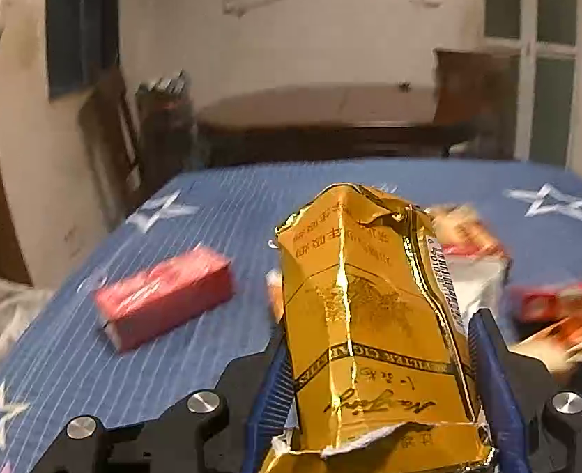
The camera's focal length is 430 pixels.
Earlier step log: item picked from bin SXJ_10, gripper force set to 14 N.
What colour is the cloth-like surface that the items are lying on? The surface is blue.
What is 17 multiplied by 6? It is 102
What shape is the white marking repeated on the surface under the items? White stars
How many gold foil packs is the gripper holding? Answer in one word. One
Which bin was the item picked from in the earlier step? The item was picked from bin SXJ_10.
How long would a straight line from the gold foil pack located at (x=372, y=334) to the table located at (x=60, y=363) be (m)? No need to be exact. 0.34 metres
